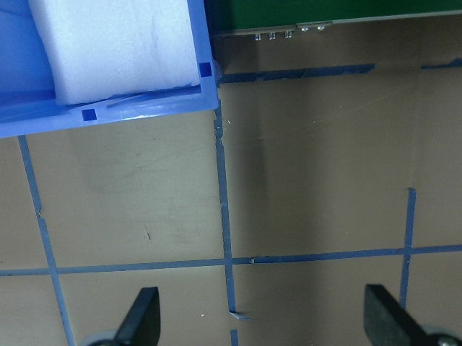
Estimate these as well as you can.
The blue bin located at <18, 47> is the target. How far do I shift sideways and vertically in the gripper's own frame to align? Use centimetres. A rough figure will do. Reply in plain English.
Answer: The sideways and vertical offset from the gripper's axis to the blue bin located at <18, 47> is 22 centimetres left and 16 centimetres up.
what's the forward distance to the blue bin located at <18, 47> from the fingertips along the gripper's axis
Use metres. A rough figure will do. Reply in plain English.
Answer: The approach depth from the fingertips to the blue bin located at <18, 47> is about 0.18 metres.
